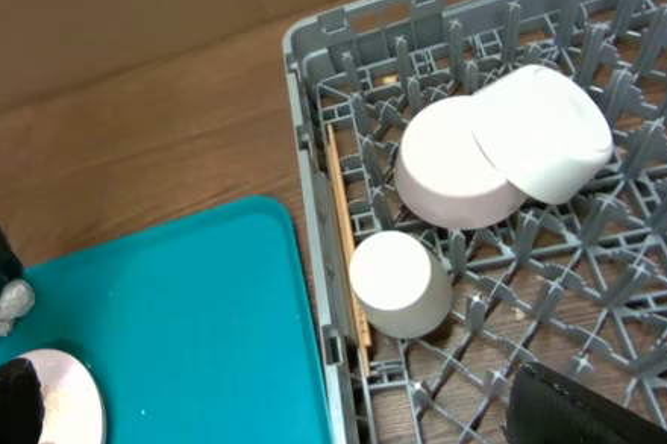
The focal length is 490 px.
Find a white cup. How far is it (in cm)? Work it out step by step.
Pixel: (396, 272)
Endpoints: (361, 303), (440, 264)
Apparent size = sqrt((440 - 361)**2 + (303 - 264)**2) = 88 px
Real size ~ 6.1 cm
Depth = focal length * real size / apparent size = 490 * 6.1 / 88 = 34.0 cm
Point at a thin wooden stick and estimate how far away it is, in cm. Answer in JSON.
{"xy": [332, 146], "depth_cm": 53.2}
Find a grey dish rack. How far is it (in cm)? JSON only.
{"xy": [652, 246], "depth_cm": 39.3}
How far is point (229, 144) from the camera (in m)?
0.615
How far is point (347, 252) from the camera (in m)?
0.472
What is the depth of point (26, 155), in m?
0.741
